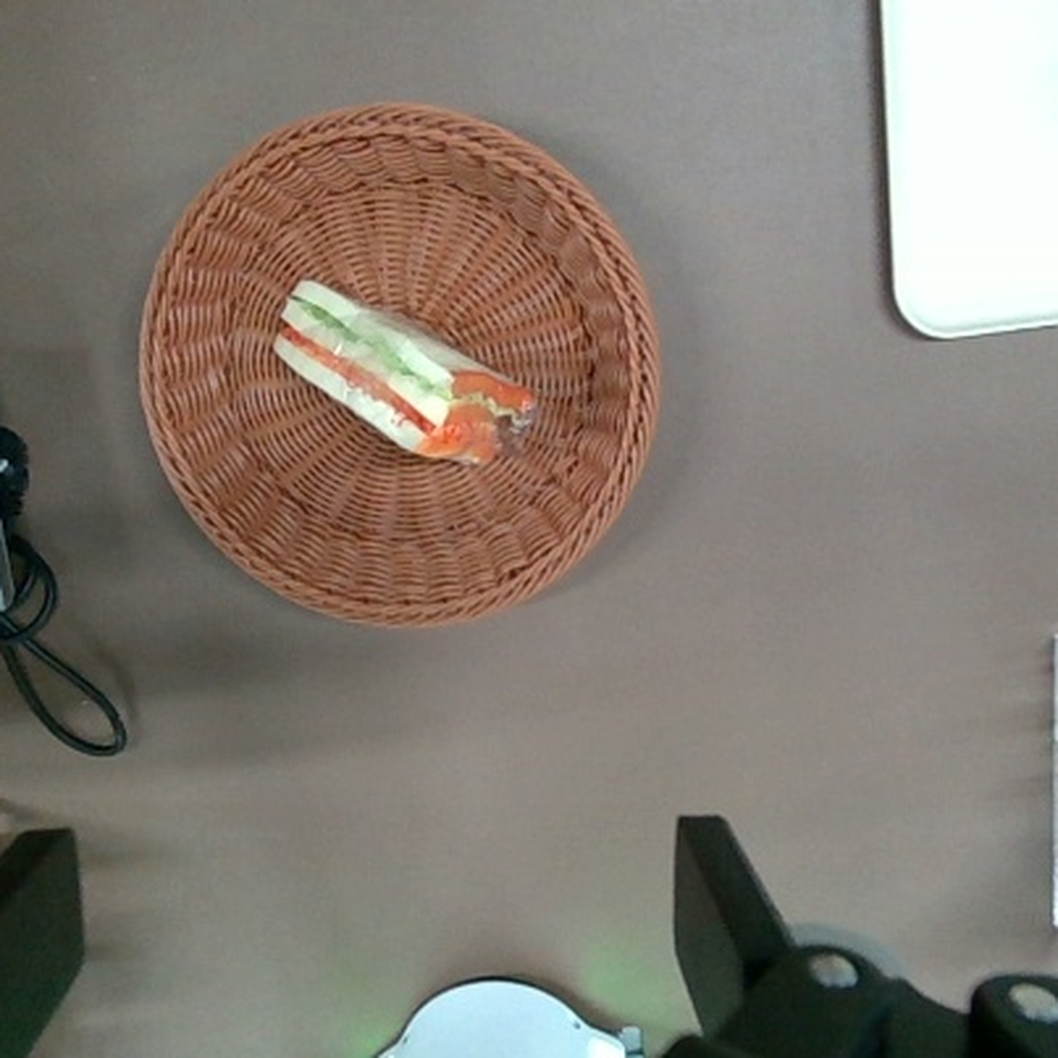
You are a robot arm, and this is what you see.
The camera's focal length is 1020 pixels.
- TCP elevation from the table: 48 centimeters
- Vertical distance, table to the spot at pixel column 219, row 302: 2 centimeters
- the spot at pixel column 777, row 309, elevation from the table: 0 centimeters
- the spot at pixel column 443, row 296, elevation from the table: 2 centimeters
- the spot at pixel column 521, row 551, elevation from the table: 4 centimeters
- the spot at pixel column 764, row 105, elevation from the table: 0 centimeters
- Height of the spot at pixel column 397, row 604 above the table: 5 centimeters
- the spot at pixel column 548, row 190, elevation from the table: 6 centimeters
